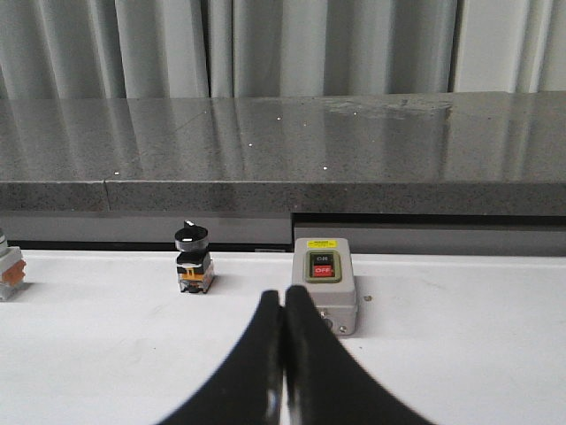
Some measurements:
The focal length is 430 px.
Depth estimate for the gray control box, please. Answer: 0.409 m.
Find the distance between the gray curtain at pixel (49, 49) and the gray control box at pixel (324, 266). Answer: 1.041 m.
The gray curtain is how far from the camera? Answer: 1.112 m.
